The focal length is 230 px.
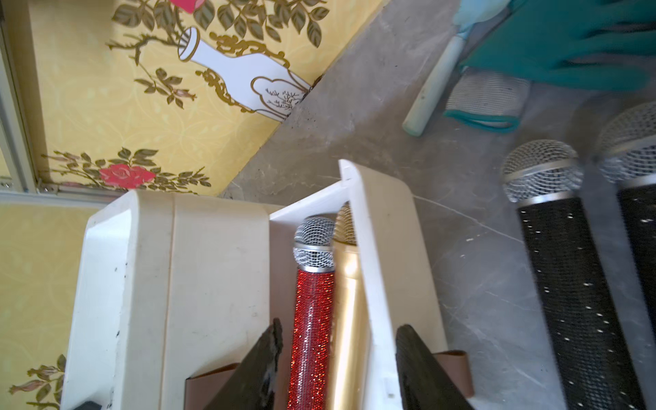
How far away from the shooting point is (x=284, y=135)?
522 mm

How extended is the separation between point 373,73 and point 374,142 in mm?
103

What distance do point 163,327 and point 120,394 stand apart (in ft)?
0.118

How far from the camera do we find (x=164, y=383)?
0.153 metres

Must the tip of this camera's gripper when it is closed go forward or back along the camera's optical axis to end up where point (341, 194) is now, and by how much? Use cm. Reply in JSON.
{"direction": "forward", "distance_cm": 8.5}

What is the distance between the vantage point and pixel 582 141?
185mm

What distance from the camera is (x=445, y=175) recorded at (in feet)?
0.852

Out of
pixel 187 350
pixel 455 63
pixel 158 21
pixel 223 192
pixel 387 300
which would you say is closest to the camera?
pixel 387 300

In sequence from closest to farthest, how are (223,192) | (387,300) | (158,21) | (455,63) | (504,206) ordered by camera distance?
(387,300) → (504,206) → (455,63) → (158,21) → (223,192)

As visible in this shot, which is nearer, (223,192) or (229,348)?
(229,348)

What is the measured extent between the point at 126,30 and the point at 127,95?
0.408 ft

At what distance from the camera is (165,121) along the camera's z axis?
49.4cm

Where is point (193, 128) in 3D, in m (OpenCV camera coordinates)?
(-0.323, -0.165, 0.524)

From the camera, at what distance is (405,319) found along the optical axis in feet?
0.481

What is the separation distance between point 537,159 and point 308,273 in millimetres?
205

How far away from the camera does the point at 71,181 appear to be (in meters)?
0.596

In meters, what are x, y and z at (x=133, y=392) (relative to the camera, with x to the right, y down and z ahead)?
(-0.126, 0.108, 0.143)

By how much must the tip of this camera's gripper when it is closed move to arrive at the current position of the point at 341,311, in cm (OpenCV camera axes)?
(0.5, 3.7, 11.2)

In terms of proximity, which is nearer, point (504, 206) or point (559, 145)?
point (559, 145)

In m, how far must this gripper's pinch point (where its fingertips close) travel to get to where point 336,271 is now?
0.116

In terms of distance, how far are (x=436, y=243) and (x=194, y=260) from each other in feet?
0.776

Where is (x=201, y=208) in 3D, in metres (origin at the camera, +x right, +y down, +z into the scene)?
(-0.110, 0.002, 0.190)

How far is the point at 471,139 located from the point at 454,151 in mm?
19

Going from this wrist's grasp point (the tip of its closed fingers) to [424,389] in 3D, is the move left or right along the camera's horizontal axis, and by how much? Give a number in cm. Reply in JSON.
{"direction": "right", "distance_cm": 2.4}

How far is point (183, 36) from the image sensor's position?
1.191 ft

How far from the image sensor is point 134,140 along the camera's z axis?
52.1 cm

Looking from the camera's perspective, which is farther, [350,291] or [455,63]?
[455,63]
